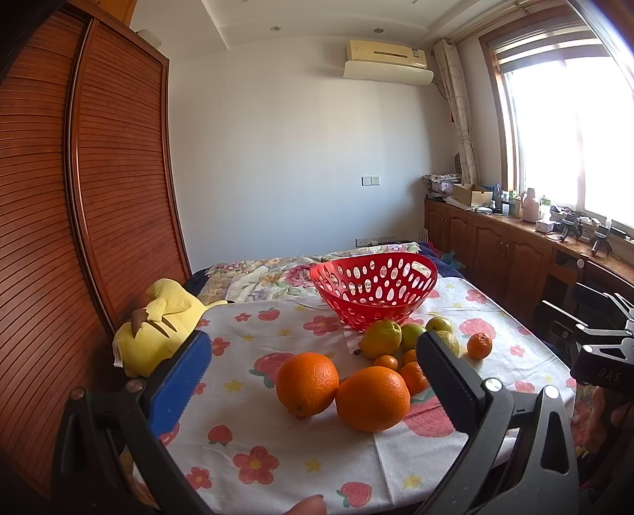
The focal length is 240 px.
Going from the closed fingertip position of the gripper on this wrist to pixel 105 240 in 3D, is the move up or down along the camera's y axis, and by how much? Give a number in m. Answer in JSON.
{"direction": "up", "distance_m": 0.113}

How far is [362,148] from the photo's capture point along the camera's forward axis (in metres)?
2.039

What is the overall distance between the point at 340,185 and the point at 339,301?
195.1 cm

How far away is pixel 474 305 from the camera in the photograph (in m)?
0.454

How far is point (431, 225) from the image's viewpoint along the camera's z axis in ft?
7.264

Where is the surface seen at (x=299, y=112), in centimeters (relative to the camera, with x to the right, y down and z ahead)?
(-13.2, -134.2, 187.2)

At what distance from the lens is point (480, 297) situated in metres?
0.475

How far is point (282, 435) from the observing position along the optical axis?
0.801ft

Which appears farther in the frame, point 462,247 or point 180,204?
point 180,204

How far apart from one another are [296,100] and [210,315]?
2.049m

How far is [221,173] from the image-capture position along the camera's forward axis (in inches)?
79.03

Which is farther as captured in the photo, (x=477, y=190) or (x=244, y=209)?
(x=244, y=209)

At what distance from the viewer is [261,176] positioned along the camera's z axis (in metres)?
2.061

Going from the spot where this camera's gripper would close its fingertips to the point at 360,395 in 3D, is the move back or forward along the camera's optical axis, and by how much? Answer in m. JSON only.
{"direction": "forward", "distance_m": 0.097}

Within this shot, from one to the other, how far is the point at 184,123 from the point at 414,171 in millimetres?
2286

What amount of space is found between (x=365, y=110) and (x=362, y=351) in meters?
2.216

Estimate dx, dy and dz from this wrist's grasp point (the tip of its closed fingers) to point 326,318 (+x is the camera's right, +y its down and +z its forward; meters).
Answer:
(0.024, 0.079, 0.359)

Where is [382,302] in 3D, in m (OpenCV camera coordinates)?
(0.153, 0.088, 0.524)

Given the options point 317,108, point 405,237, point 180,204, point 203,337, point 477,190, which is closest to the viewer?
point 203,337

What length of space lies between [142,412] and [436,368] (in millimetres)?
108

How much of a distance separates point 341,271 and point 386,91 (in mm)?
2197

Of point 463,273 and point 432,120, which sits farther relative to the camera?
point 432,120

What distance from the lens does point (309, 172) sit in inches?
82.12

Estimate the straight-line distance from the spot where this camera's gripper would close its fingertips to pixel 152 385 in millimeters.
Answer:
89

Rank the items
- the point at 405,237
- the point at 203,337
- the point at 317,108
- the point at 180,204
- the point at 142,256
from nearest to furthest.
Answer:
the point at 203,337 → the point at 142,256 → the point at 317,108 → the point at 180,204 → the point at 405,237

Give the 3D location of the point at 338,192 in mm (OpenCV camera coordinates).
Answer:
(225, -654, 2178)

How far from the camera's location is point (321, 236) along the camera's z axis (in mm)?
2320
